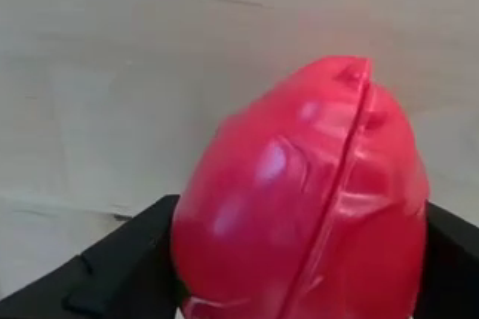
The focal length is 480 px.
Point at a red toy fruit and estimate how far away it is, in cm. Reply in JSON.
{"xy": [298, 226], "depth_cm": 7.1}
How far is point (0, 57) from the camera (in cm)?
11.2
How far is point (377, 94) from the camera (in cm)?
7.7
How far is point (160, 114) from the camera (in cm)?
11.6
